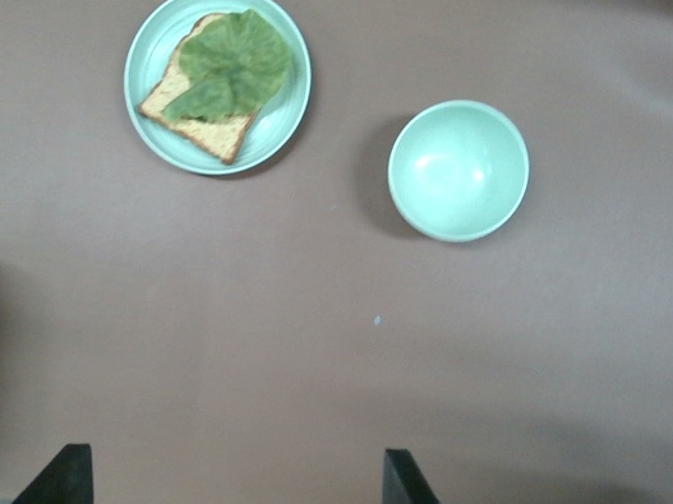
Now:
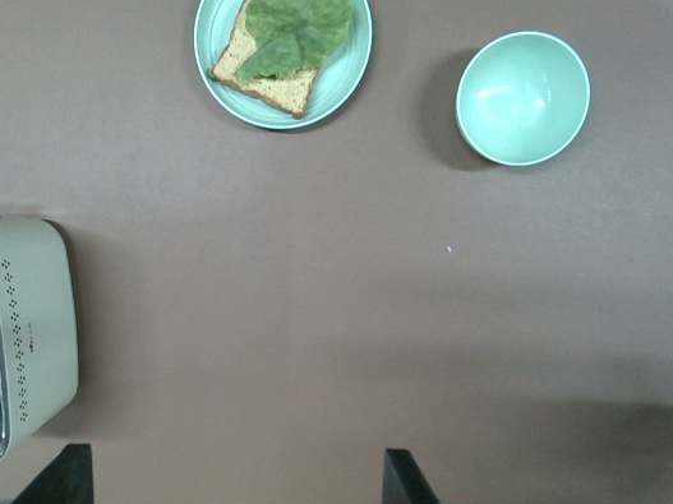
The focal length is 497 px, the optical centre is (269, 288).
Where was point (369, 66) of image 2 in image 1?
[305, 120]
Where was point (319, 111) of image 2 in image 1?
[250, 160]
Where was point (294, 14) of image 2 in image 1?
[231, 58]
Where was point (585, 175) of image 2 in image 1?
[524, 256]
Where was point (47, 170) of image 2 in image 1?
out of view
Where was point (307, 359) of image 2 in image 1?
[213, 422]
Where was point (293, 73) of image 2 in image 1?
[222, 117]
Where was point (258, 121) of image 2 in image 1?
[184, 163]
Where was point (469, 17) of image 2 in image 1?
[413, 81]
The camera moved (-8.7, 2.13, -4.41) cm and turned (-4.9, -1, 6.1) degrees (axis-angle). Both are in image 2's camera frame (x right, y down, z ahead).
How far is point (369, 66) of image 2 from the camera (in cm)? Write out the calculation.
Match in image 1: (305, 120)
Lens distortion: small
Corrected for the turn = (305, 120) rotated by (4.9, 1, -6.1) degrees = (294, 67)
Shift in x = 294 - 369 = -75 px
Pixels from centre = 294 - 269 = 25 px
Depth = (focal length × move right - pixels from centre × move ahead) / shift = (497 × (-8.7) - 25 × (-4.41)) / (-75) = (-4323.9 - (-110.25)) / (-75) = -4213.65 / (-75) = 56.2 cm
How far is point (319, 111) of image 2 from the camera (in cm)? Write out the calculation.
Match in image 1: (250, 160)
Lens distortion: small
Corrected for the turn = (250, 160) rotated by (4.9, 1, -6.1) degrees = (242, 116)
Shift in x = 242 - 319 = -77 px
Pixels from centre = 242 - 269 = -27 px
Depth = (focal length × move right - pixels from centre × move ahead) / shift = (497 × (-8.7) - (-27) × (-4.41)) / (-77) = (-4323.9 - 119.07) / (-77) = -4442.97 / (-77) = 57.7 cm
